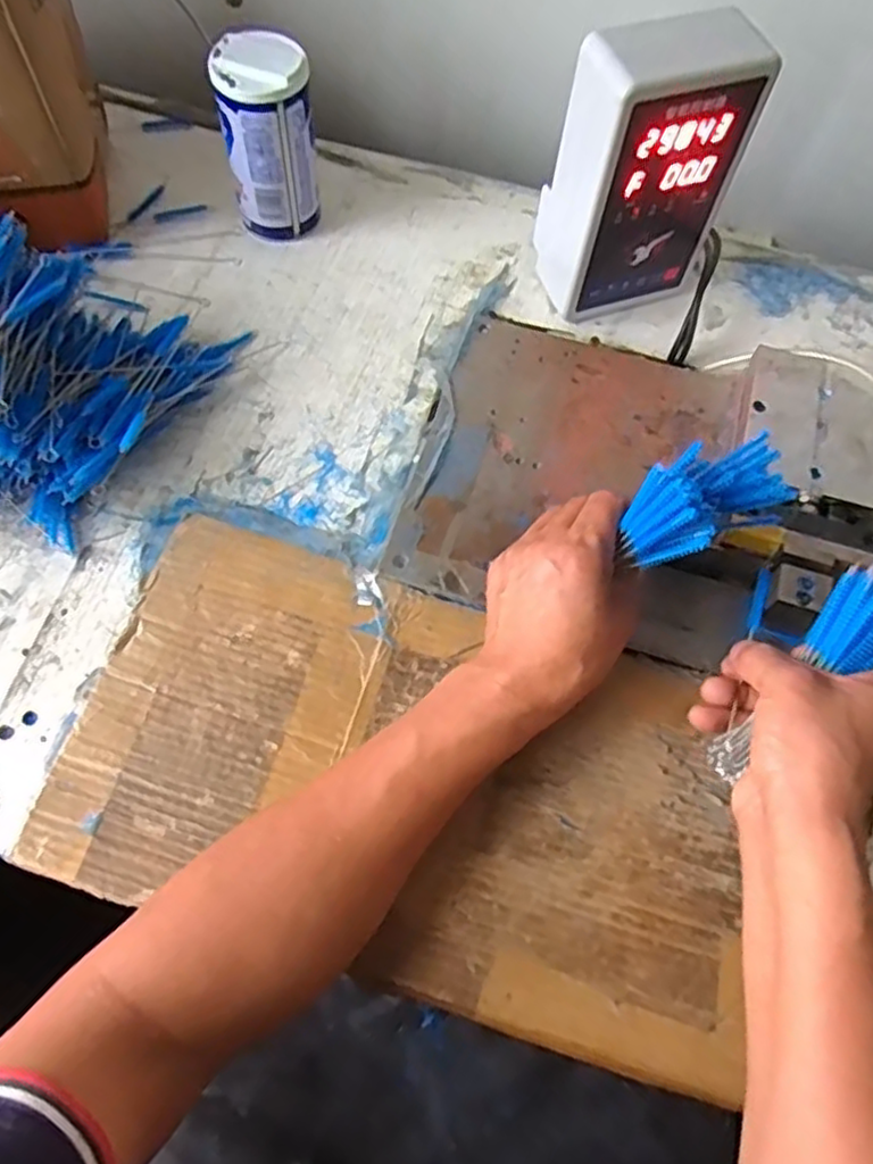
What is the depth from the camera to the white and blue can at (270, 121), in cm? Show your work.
Edges: (253, 28), (279, 240)
True size parallel to the image plane: about 15.7 cm
Apparent size = sqrt((279 - 253)^2 + (240 - 28)^2) = 214 px
Focal length: about 750 px
Depth = focal length * true size / apparent size = 750 * 15.7 / 214 = 55.0 cm
